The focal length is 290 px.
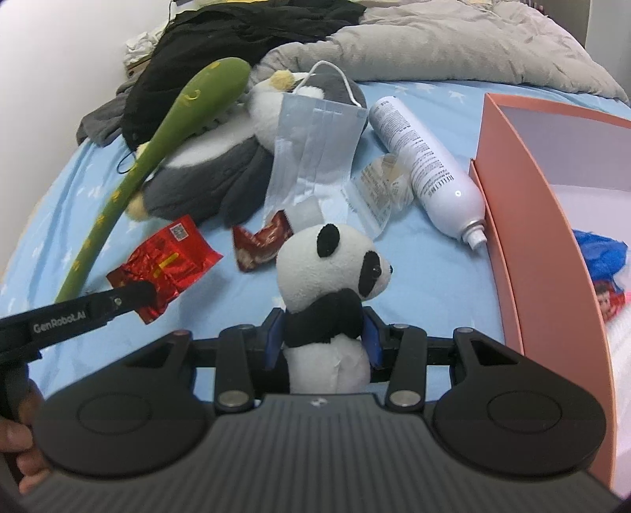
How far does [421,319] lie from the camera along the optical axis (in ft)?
0.755

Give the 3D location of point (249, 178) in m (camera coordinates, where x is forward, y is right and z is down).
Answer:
(0.311, -0.078, -0.071)

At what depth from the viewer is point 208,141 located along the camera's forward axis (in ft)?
0.977

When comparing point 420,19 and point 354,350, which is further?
point 420,19

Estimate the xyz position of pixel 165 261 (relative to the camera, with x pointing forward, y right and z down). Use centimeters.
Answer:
(21.3, -12.6, 1.5)

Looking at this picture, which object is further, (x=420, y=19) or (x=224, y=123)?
(x=420, y=19)

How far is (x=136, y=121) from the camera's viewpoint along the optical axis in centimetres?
47.1

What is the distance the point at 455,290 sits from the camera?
0.784 feet

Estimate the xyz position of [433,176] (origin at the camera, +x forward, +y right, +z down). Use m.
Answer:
(0.263, 0.108, -0.064)

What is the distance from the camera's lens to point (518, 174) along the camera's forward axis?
0.182 meters

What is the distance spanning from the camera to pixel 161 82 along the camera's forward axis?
0.425 metres

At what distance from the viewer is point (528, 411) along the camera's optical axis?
4.3 centimetres

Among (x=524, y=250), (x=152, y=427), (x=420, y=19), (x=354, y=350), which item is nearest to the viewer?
(x=152, y=427)

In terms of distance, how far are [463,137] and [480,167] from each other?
0.109m

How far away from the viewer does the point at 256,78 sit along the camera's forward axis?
0.471m

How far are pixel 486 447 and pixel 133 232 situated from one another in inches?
17.61

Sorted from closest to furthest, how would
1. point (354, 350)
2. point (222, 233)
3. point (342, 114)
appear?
point (354, 350), point (342, 114), point (222, 233)

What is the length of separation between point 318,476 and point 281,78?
34.9 cm

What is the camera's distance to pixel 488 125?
0.234 meters

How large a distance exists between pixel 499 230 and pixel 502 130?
0.090 metres

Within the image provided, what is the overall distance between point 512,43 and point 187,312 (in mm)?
707

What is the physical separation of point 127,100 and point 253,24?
323 mm

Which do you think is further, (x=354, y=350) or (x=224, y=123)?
(x=224, y=123)
